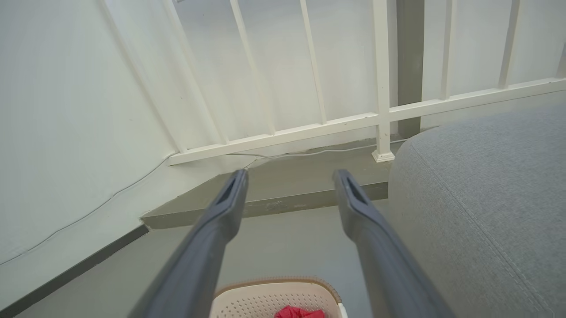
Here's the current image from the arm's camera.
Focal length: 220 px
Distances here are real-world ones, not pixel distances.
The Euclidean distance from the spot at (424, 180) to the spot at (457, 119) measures twenty-nine inches.
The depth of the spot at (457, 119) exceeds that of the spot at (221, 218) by thirty-one inches.
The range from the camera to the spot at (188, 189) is thirty-eight inches.
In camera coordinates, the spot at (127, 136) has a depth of thirty-one inches.
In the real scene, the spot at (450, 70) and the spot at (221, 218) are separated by thirty-two inches, point to point.
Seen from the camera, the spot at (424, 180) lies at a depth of fourteen inches.
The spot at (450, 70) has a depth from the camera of twenty-five inches.
